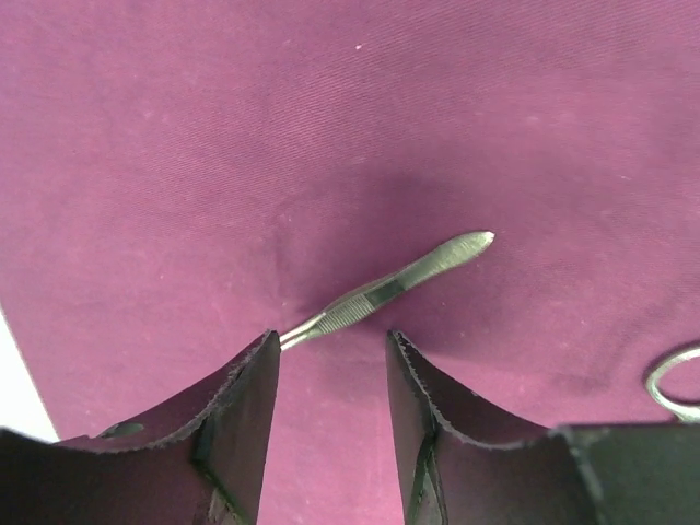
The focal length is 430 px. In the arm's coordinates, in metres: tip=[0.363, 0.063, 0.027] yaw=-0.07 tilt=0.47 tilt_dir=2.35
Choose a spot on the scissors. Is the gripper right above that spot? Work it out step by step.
Scissors: pixel (681, 409)
Going straight down, the gripper lands at: (341, 324)
Offset right in the picture: about 0.108 m
Offset up in the picture: about -0.002 m
Picture right, in the arm's axes = (cos(yaw), sin(yaw)) = (cos(-0.07), sin(-0.07)) = (0.998, -0.070)
Picture up, in the arm's axes = (-sin(yaw), cos(yaw)) = (0.070, 0.998)
Move = offset right * picture right + offset up * picture up = 0.108 * (0.998, -0.070) + (-0.002) * (0.070, 0.998) = (0.108, -0.010) m
New position = tip + move = (0.363, 0.063) + (0.108, -0.010) = (0.471, 0.053) m
Length of the move = sqrt(0.108^2 + (-0.010)^2) = 0.108 m
Lined up (within 0.02 m)? 0.108 >= 0.02, so no
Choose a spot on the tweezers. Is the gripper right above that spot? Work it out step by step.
Tweezers: pixel (365, 300)
Going straight down, the gripper lands at: (341, 324)
Offset right in the picture: about 0.009 m
Offset up in the picture: about 0.014 m
Picture right, in the arm's axes = (cos(yaw), sin(yaw)) = (cos(-0.07), sin(-0.07)) = (0.998, -0.070)
Picture up, in the arm's axes = (-sin(yaw), cos(yaw)) = (0.070, 0.998)
Move = offset right * picture right + offset up * picture up = 0.009 * (0.998, -0.070) + 0.014 * (0.070, 0.998) = (0.010, 0.013) m
New position = tip + move = (0.363, 0.063) + (0.010, 0.013) = (0.373, 0.076) m
Length of the move = sqrt(0.010^2 + 0.013^2) = 0.016 m
Lined up (within 0.02 m)? 0.016 < 0.02, so yes
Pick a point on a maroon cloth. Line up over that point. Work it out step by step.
Maroon cloth: pixel (220, 163)
Going straight down, the gripper lands at: (341, 324)
Offset right in the picture: about -0.042 m
Offset up in the picture: about 0.055 m
Picture right, in the arm's axes = (cos(yaw), sin(yaw)) = (cos(-0.07), sin(-0.07)) = (0.998, -0.070)
Picture up, in the arm's axes = (-sin(yaw), cos(yaw)) = (0.070, 0.998)
Move = offset right * picture right + offset up * picture up = -0.042 * (0.998, -0.070) + 0.055 * (0.070, 0.998) = (-0.038, 0.058) m
New position = tip + move = (0.363, 0.063) + (-0.038, 0.058) = (0.325, 0.121) m
Length of the move = sqrt((-0.038)^2 + 0.058^2) = 0.069 m
Lined up before the move (within 0.02 m)? 0.069 >= 0.02, so no
